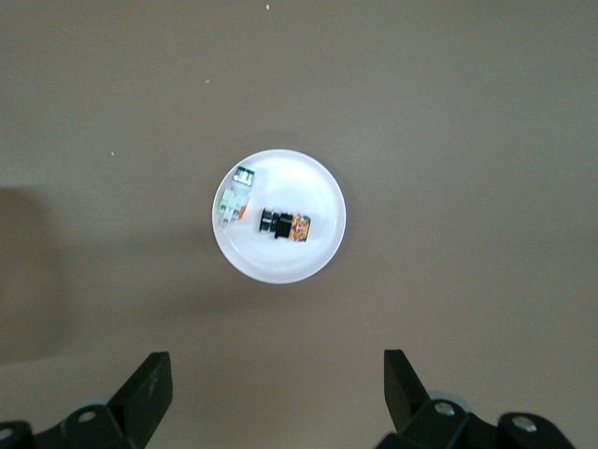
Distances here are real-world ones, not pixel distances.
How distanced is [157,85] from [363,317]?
0.44 m

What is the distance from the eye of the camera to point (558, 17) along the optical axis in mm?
486

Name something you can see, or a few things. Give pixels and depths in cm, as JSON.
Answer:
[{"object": "plate", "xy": [308, 182], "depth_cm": 50.9}]

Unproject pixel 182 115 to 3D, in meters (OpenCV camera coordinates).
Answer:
(-0.165, -0.153, 0.500)

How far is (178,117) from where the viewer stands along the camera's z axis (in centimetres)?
50.1

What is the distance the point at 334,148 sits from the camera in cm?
50.6

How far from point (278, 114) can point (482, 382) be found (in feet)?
1.63

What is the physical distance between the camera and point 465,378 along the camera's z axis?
542mm

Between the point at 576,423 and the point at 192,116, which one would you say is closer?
the point at 192,116

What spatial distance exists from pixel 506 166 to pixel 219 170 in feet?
1.33

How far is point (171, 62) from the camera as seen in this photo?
0.49 meters

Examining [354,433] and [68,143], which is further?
[354,433]

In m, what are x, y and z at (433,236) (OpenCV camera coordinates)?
(0.189, 0.015, 0.519)

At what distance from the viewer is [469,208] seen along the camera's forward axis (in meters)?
0.51

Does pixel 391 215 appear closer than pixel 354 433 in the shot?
Yes

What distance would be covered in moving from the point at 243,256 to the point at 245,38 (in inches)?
11.81

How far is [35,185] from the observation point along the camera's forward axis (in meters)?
0.51

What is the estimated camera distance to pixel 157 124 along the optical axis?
1.646 feet
